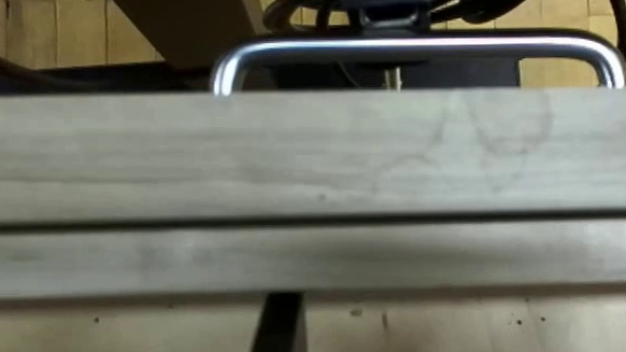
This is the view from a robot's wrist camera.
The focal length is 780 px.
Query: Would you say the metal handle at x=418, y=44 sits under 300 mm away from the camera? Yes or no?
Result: Yes
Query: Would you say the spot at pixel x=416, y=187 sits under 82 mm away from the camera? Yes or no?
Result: No
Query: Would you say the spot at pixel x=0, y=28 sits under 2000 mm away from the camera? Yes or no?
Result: Yes
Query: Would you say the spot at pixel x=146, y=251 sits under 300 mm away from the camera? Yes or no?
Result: Yes
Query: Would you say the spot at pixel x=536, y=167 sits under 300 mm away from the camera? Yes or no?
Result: Yes
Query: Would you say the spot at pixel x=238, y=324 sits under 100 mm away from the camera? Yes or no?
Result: No
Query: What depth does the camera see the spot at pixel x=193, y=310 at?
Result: 232 mm
